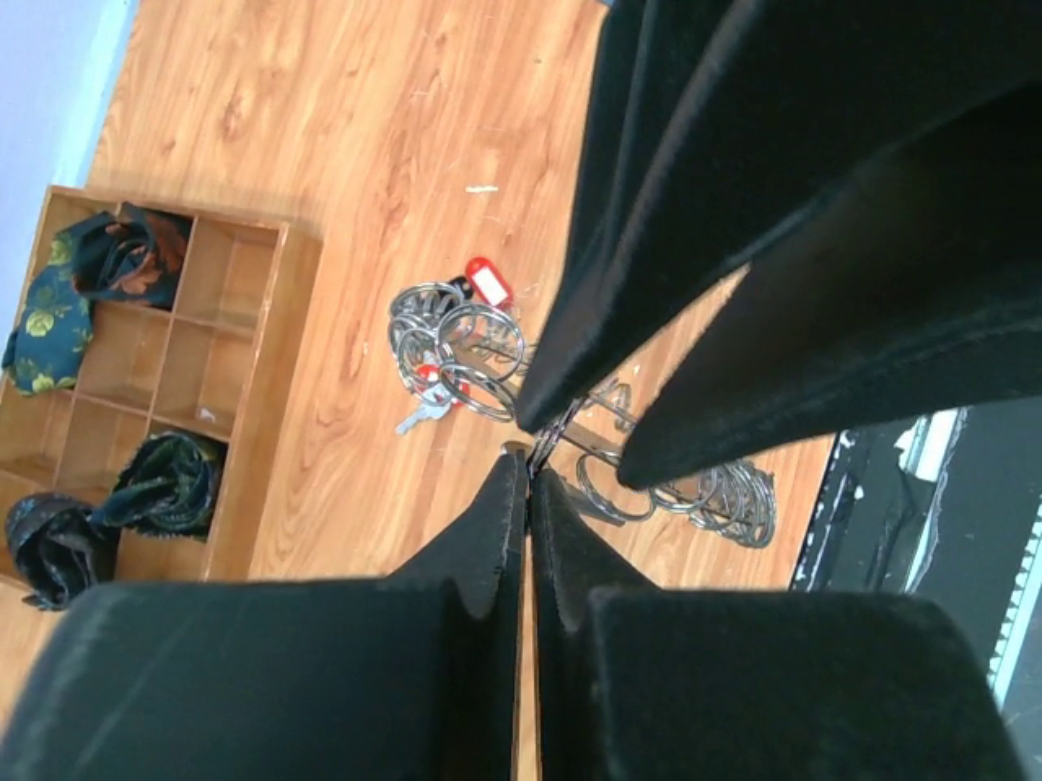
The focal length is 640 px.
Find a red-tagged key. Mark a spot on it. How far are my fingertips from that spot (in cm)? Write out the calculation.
Where the fingertips would meet: pixel (527, 475), depth: about 14.9 cm
Red-tagged key: pixel (490, 283), depth: about 48.4 cm
Forward = object depth - fingertip depth = 48.4 - 14.9 = 33.5 cm
Right of the fingertips: about -3.0 cm
Down from the fingertips: about -10.4 cm
Total distance = sqrt(forward^2 + right^2 + down^2) = sqrt(33.5^2 + (-3.0)^2 + (-10.4)^2) = 35.2 cm
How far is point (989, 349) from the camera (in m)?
0.074
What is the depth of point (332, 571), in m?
0.508
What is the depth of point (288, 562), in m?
0.519
